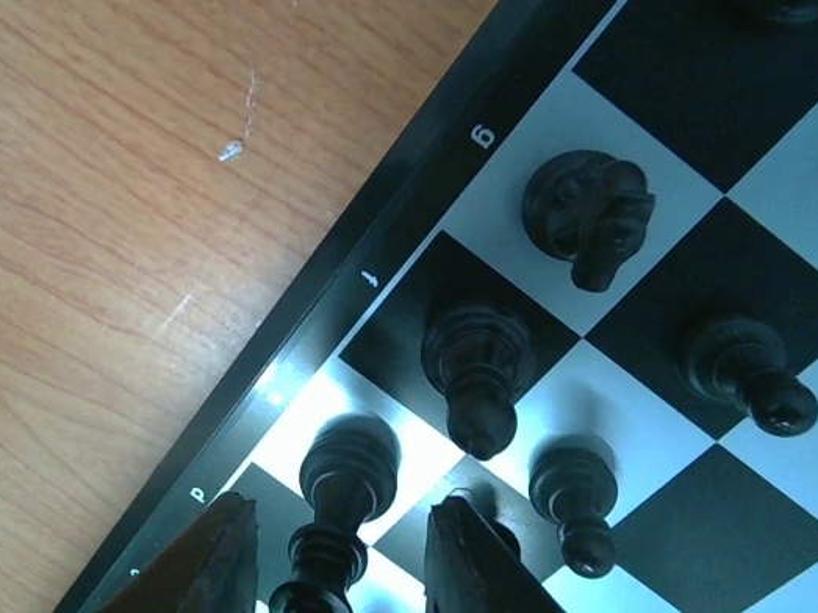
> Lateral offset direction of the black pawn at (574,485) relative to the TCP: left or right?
Right
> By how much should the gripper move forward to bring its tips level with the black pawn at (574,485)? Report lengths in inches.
0.5 in
